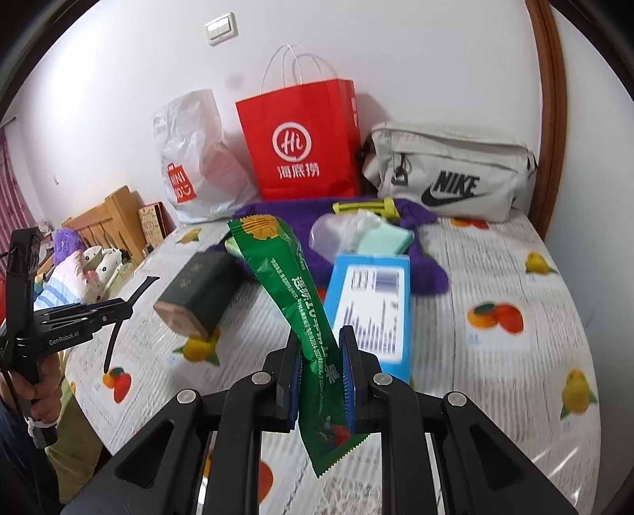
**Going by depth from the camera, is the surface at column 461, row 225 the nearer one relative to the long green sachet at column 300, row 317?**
No

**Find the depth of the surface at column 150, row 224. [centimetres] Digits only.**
82.7

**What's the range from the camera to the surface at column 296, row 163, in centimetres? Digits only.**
47.3

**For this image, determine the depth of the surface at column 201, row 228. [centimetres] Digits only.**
55.3

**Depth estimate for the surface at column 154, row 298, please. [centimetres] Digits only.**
38.0

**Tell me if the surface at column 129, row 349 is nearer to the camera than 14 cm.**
No

